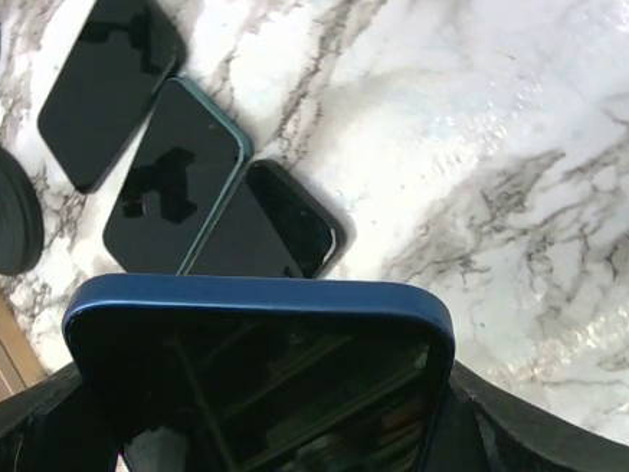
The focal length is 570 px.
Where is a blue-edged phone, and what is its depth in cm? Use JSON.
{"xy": [271, 405], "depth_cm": 11.6}
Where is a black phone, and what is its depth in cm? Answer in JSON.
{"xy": [275, 232], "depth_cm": 32.5}
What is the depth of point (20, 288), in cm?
50.6
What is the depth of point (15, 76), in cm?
42.4
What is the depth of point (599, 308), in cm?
25.3
